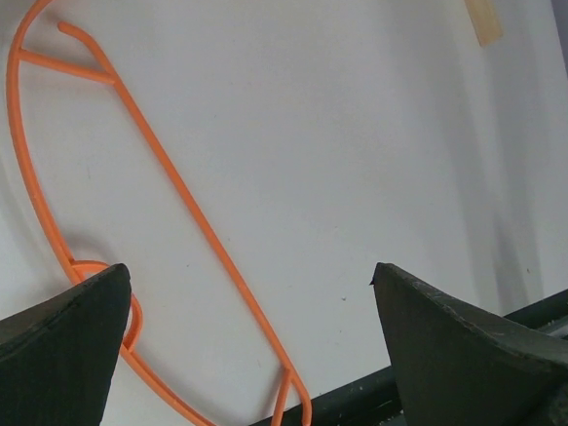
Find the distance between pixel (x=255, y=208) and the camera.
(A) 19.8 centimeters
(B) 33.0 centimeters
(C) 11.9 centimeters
(B) 33.0 centimeters
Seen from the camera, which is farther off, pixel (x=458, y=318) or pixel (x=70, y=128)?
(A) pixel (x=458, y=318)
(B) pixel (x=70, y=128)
(B) pixel (x=70, y=128)
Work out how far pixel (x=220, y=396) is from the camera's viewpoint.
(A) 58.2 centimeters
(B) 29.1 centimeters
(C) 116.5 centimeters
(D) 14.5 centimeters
(B) 29.1 centimeters
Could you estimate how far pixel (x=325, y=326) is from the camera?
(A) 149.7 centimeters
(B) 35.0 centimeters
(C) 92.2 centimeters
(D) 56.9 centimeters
(B) 35.0 centimeters
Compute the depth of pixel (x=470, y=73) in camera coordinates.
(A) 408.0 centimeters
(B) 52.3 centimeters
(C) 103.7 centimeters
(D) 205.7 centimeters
(B) 52.3 centimeters
